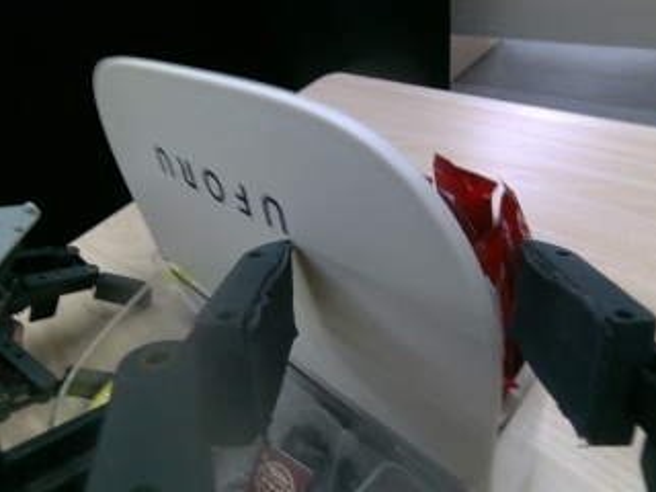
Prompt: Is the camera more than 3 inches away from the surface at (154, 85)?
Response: yep

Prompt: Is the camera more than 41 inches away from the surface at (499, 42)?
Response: yep

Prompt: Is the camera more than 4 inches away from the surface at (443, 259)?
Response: nope

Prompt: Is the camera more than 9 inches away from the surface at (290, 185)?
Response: nope

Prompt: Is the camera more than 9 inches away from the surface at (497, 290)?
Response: nope

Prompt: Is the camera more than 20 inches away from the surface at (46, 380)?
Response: nope

